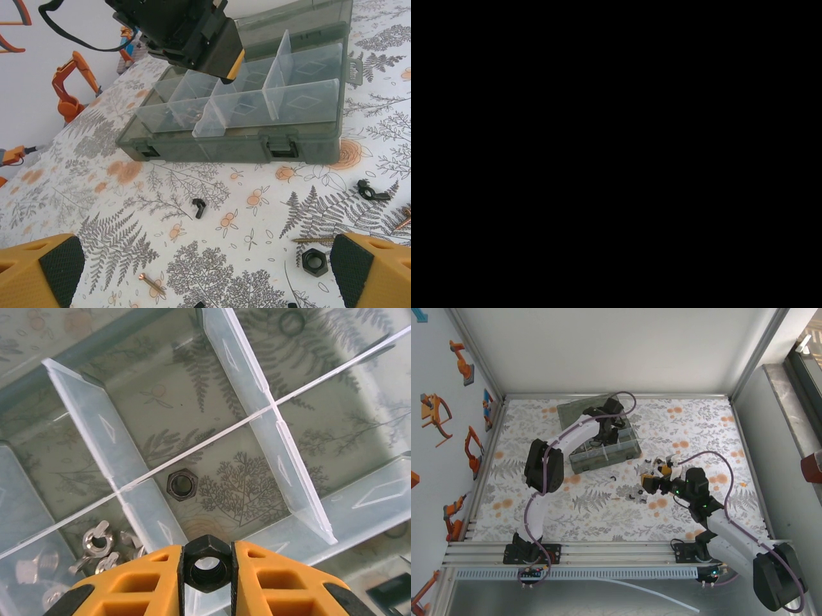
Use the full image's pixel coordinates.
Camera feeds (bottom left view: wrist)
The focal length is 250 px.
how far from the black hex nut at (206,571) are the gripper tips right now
0.3in
